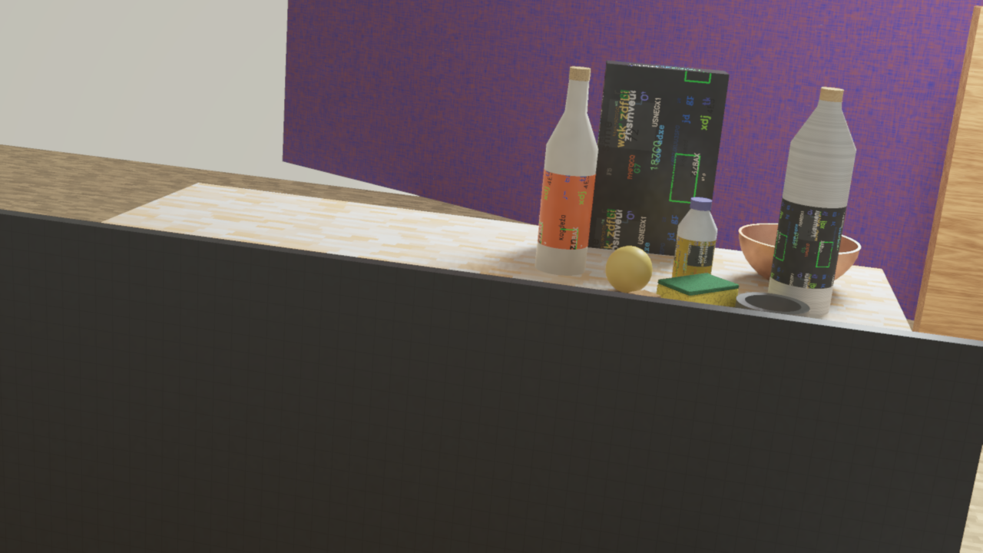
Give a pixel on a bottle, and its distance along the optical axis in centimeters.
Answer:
[568, 185], 169.5 centimeters

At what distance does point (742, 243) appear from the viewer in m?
1.783

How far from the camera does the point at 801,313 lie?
1.556 meters

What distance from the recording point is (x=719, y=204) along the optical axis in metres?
5.420

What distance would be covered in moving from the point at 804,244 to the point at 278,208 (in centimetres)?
88.5

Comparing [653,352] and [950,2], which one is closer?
[653,352]

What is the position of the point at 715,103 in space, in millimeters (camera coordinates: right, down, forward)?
(350, -271, 1831)

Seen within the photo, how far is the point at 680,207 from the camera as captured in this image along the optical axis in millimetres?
1879

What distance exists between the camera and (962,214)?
395.2 centimetres

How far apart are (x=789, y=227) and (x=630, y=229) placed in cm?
33.3

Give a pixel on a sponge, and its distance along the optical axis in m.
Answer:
(699,289), 1.573 m

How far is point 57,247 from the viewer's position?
1360 mm

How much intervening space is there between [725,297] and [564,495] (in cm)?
43.6

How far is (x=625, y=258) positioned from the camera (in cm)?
163.6

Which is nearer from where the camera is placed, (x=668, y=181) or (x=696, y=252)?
(x=696, y=252)

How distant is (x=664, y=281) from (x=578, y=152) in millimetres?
231

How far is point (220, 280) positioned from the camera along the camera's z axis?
132.9 cm

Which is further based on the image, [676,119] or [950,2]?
[950,2]

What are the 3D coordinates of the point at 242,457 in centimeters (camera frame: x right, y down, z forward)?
(-29.4, 21.4, 138.2)
